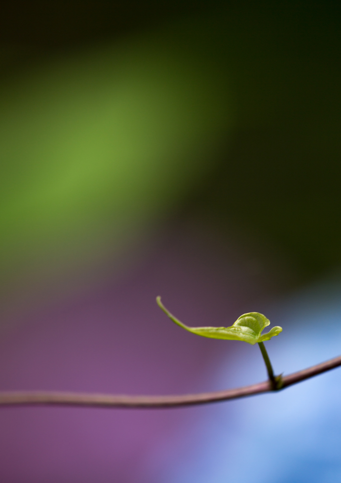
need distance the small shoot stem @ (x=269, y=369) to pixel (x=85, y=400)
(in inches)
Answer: approximately 1.2 in
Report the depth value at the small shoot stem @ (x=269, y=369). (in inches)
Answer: approximately 3.1 in
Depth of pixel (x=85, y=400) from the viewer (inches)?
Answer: approximately 2.9 in
